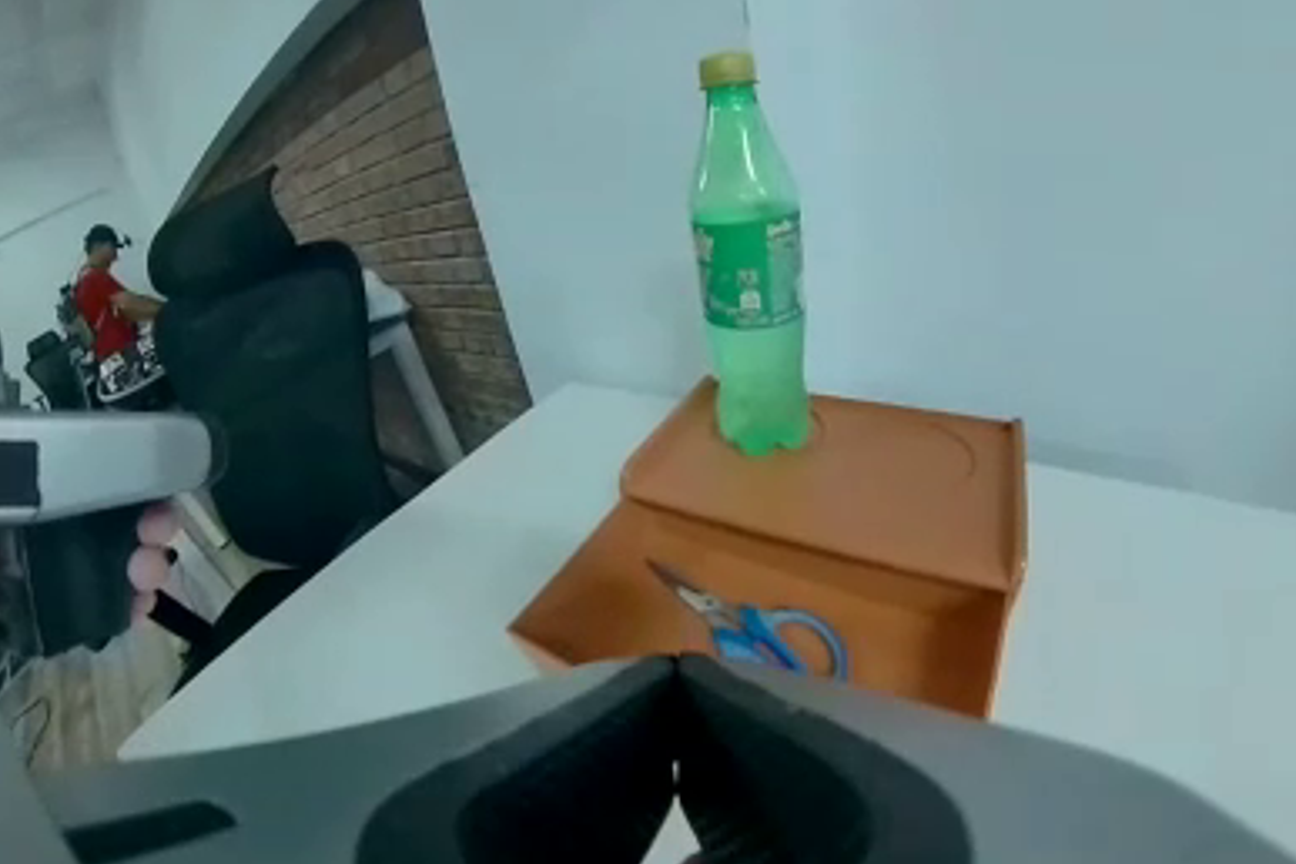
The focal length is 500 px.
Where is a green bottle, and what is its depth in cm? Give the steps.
Location: (751, 262)
Edge pixels: (693, 257), (800, 248)
Size in pixels = √((800 − 693)² + (257 − 248)²) = 107 px
Physical size ≈ 5.8 cm
Distance from the camera = focal length × physical size ÷ size in pixels = 500 × 5.8 ÷ 107 = 27.1 cm
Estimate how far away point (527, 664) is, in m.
0.30
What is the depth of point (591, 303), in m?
0.56
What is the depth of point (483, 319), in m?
1.05
